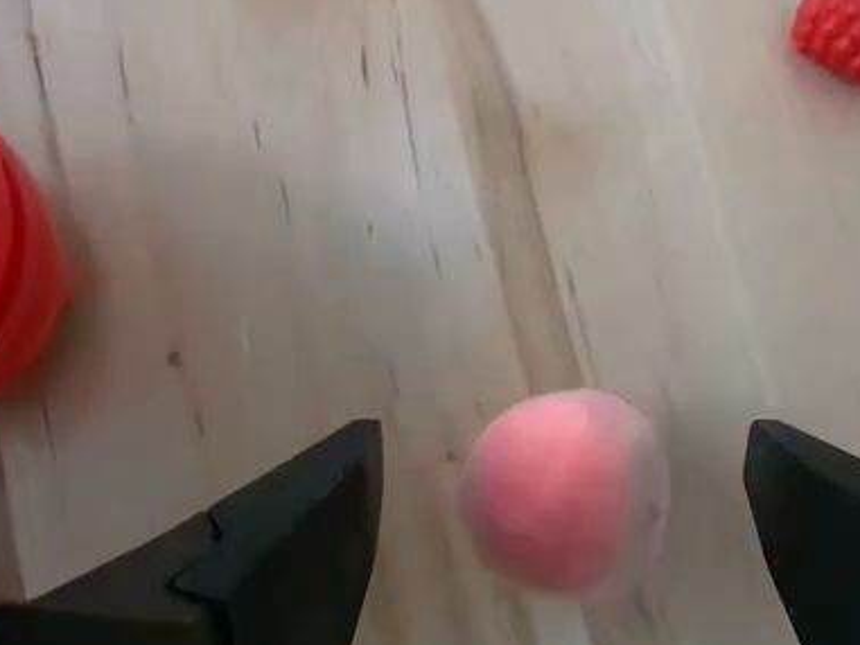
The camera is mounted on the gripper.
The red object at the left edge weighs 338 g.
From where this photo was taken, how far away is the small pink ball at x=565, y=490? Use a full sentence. In camera coordinates, the small pink ball at x=565, y=490 has a depth of 105 millimeters.
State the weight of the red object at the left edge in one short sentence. The red object at the left edge weighs 338 g.
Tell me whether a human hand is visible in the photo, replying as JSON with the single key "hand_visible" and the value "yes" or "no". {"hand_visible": "no"}
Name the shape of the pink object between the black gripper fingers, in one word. Round
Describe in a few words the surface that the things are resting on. A light wooden surface
